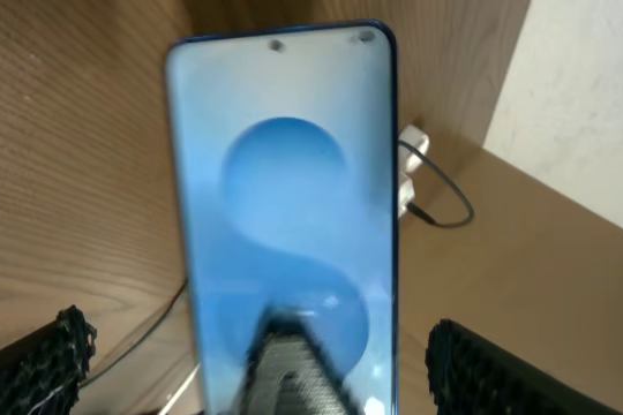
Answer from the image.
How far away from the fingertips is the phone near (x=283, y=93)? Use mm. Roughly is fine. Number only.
71
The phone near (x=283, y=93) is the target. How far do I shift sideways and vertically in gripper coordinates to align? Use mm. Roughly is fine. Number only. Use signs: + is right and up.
(7, 53)
